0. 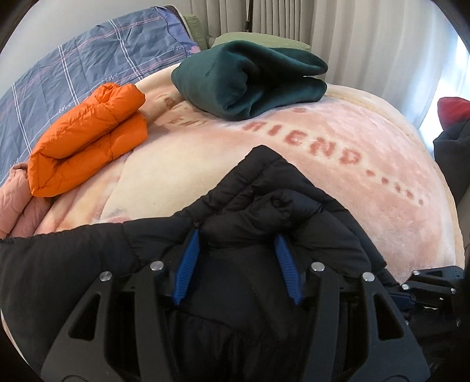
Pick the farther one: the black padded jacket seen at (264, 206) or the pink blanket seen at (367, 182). pink blanket
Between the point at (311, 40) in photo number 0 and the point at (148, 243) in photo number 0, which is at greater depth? point at (311, 40) in photo number 0
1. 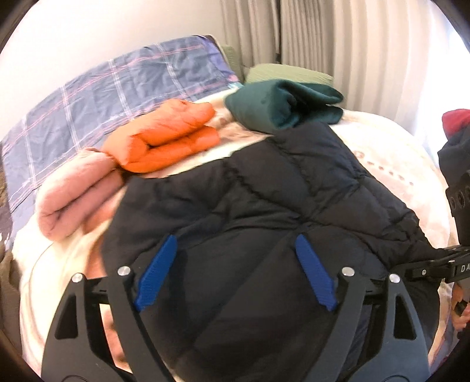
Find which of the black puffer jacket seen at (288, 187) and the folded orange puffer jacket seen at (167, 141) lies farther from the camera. folded orange puffer jacket
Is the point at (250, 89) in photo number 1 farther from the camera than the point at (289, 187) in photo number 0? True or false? True.
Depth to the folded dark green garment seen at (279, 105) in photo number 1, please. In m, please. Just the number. 0.313
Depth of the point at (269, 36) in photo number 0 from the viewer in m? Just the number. 0.601
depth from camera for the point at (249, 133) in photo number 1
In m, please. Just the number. 0.432
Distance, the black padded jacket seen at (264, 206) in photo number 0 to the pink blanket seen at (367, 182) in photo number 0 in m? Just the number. 0.122
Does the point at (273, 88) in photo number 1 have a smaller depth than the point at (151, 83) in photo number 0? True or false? True.
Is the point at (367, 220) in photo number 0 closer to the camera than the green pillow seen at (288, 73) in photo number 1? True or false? True.
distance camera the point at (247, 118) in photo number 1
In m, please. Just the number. 0.394
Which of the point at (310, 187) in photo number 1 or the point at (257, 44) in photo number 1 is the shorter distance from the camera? point at (310, 187) in photo number 1
